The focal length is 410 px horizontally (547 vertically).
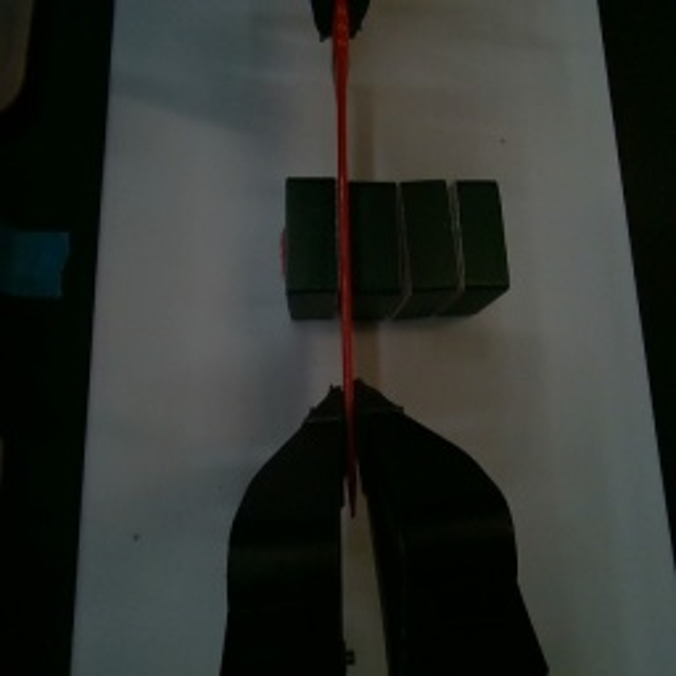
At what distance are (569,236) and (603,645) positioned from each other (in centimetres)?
12.4

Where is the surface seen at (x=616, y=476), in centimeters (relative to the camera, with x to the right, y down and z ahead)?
(11.1, 4.1, 16.2)

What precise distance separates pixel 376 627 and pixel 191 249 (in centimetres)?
13.0

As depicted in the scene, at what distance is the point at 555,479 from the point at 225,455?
0.129 meters

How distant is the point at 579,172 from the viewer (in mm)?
189

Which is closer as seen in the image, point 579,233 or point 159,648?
point 159,648

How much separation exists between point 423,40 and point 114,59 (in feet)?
0.471

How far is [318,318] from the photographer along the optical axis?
0.160 metres

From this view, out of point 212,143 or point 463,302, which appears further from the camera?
point 212,143

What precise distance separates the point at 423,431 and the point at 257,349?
0.266 feet

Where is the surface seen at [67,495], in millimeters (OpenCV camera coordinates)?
(-98, 42, 145)

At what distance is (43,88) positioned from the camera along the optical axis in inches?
6.97

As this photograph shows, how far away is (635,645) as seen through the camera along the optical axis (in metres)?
0.150

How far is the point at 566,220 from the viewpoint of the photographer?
7.20 inches

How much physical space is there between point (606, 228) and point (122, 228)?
8.33 inches

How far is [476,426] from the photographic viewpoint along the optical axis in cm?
16.1

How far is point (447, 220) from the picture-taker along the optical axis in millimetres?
140

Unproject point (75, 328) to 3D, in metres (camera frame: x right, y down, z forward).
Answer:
(-0.103, -0.003, 0.157)

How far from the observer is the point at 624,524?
0.158m

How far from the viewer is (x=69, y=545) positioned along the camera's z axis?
0.466 feet

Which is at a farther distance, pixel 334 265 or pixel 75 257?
pixel 75 257
